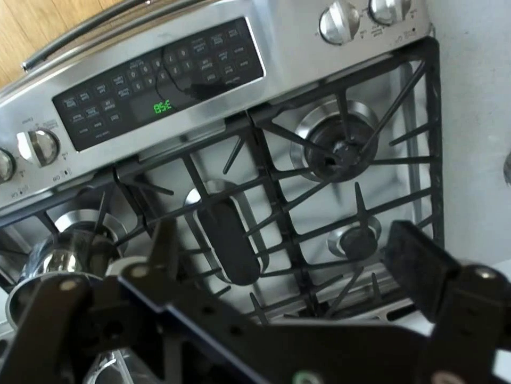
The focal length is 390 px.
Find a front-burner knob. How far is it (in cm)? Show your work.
Location: (38, 144)
Edges: (35, 130), (41, 166)
Size in the image = √((41 − 35)² + (166 − 130)²) = 36 px
Real size ≈ 5.0 cm
Depth = focal length × real size ÷ size in the image = 390 × 5.0 ÷ 36 = 54.2 cm
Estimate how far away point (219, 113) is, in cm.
56.6
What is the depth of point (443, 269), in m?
0.125
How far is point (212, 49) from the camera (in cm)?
53.8
